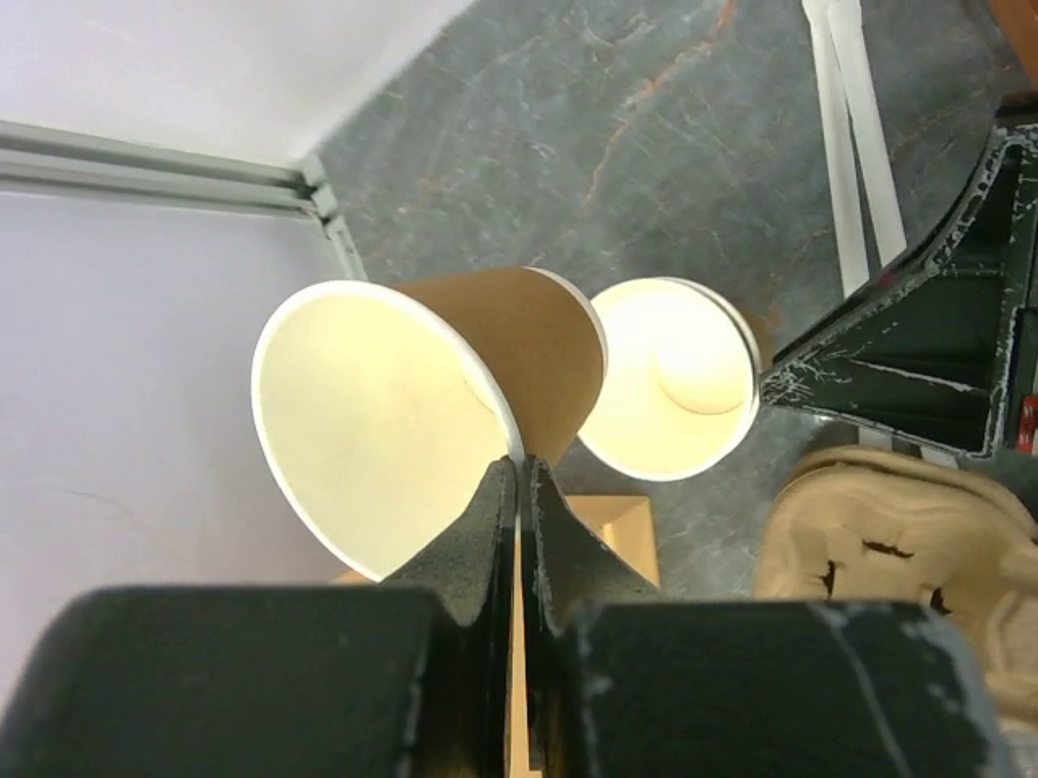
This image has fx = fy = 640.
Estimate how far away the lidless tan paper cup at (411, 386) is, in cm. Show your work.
Real size ≈ 10.6 cm
Edge pixels: (275, 479), (565, 282)
Apparent size = √((565 − 275)² + (479 − 282)²) = 351 px
Distance from the camera = focal length × real size ÷ apparent size = 640 × 10.6 ÷ 351 = 19.3 cm
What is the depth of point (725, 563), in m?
0.38
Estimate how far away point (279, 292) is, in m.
0.52
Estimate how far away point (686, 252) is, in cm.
36.4
